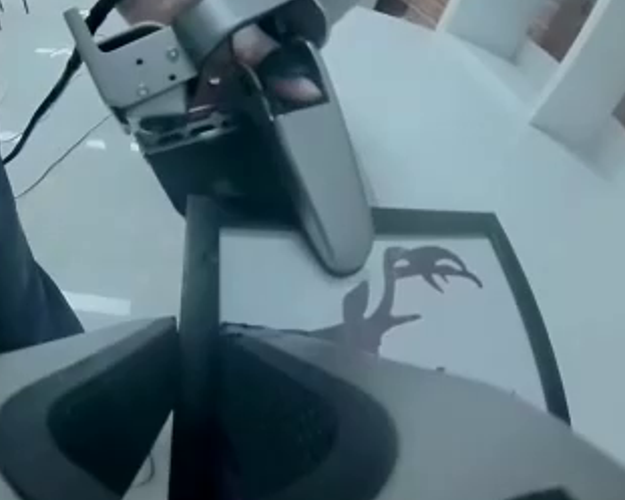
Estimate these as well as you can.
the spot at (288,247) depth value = 0.141 m
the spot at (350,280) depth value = 0.151 m
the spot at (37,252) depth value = 0.698 m
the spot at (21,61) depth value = 0.867 m
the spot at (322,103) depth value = 0.113 m
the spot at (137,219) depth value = 0.894 m
